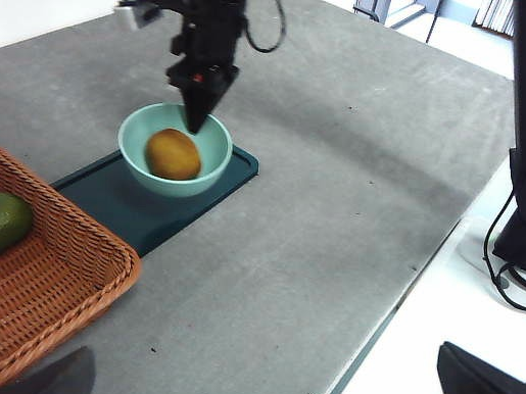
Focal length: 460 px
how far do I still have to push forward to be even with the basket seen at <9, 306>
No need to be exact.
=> 30 centimetres.
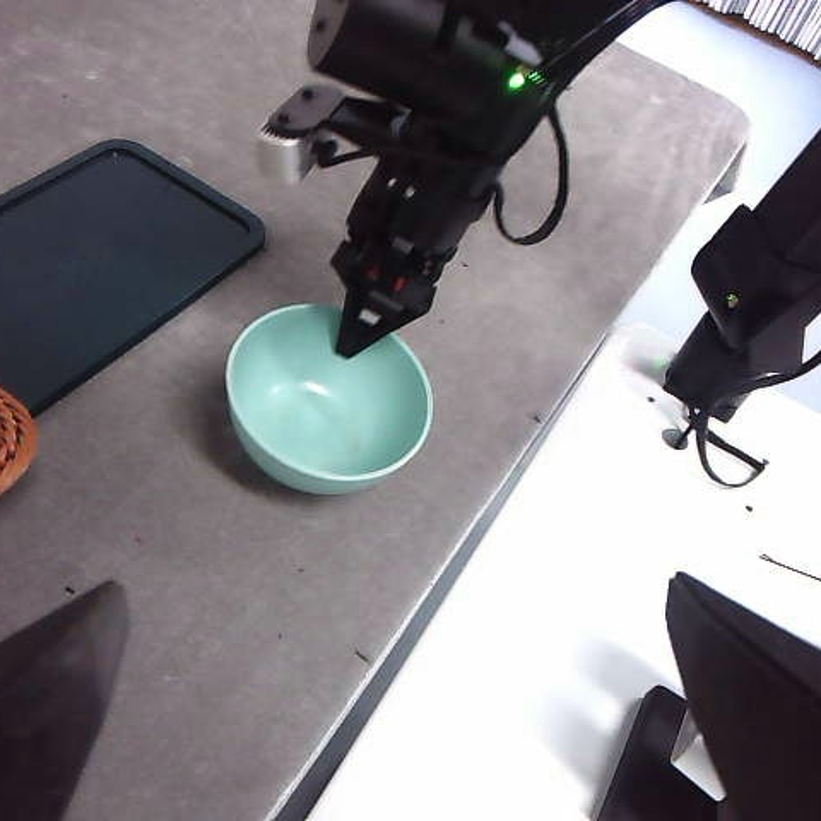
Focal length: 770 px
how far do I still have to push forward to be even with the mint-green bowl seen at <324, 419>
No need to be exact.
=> 37 centimetres.
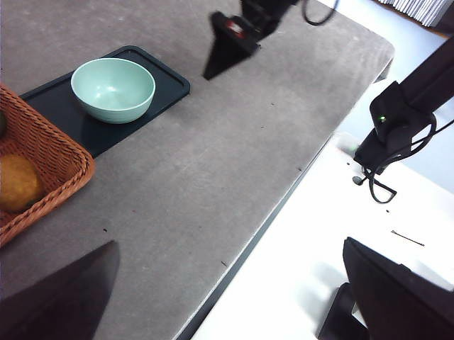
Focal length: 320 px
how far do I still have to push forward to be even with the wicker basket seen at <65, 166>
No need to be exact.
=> 29 centimetres.
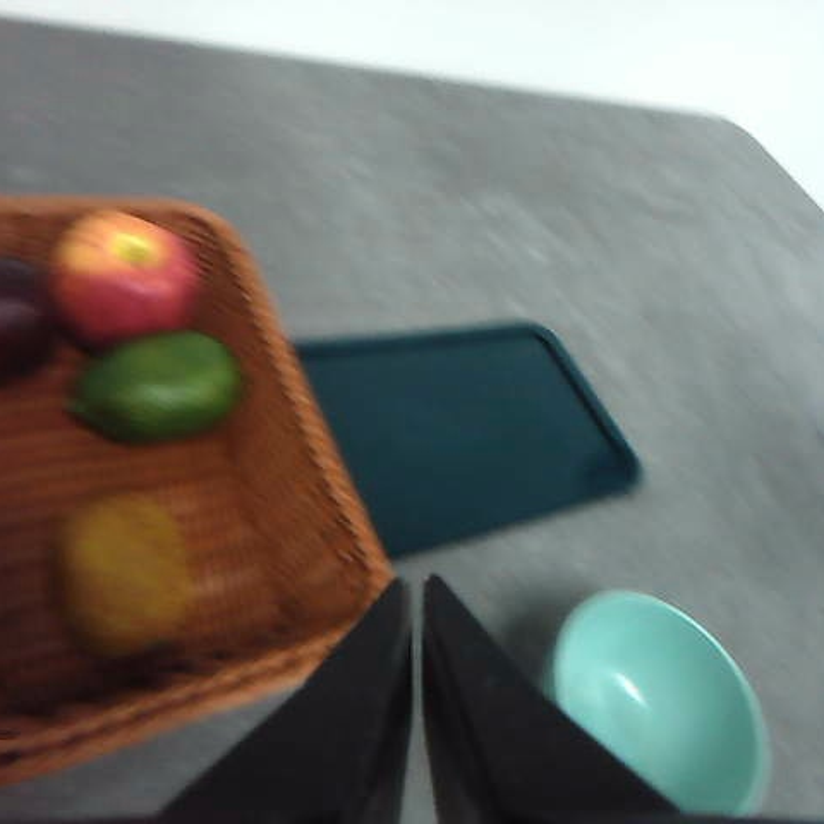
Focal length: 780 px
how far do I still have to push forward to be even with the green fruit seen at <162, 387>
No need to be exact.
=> 26 centimetres.
